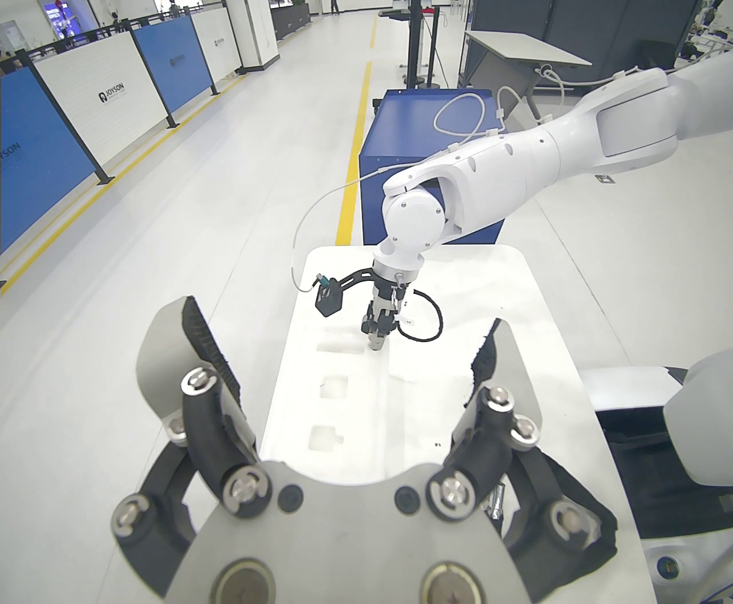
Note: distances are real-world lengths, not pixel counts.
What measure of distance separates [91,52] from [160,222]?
209.6 cm

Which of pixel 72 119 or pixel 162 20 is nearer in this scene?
pixel 72 119

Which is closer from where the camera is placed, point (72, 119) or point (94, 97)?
point (72, 119)

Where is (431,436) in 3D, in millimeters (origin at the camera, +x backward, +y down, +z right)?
(-469, 223, 140)

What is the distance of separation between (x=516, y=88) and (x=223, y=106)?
12.522ft

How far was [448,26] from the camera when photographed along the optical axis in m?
4.214

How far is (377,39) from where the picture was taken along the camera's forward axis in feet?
17.318

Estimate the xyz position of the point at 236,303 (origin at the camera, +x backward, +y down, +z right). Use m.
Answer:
(-1.520, -0.022, -0.633)

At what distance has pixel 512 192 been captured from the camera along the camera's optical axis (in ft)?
1.047

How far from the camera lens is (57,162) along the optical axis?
86.57 inches

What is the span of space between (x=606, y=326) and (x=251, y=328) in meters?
1.757

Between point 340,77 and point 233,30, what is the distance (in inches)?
89.14

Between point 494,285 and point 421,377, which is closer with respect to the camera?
point 421,377

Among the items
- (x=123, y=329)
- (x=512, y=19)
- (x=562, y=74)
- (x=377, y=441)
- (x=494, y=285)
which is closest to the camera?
(x=377, y=441)

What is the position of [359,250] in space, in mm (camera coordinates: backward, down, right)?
(-796, -166, 27)

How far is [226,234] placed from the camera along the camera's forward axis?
6.299 ft

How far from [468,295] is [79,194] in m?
3.629

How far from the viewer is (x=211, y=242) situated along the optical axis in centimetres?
187.5

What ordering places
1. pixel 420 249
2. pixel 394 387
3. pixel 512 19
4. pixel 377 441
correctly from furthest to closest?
pixel 512 19 > pixel 394 387 > pixel 377 441 > pixel 420 249

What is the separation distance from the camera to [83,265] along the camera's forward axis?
183.3cm

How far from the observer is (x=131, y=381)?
1261 millimetres

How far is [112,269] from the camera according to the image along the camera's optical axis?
70.02 inches

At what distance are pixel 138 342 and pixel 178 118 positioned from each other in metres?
3.848
